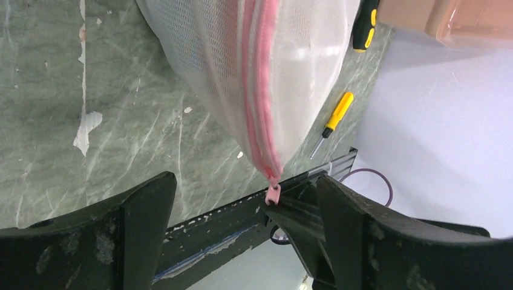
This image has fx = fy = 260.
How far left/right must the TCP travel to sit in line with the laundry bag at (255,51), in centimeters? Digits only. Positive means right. +0.6
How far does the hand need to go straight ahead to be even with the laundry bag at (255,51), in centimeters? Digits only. 1.6
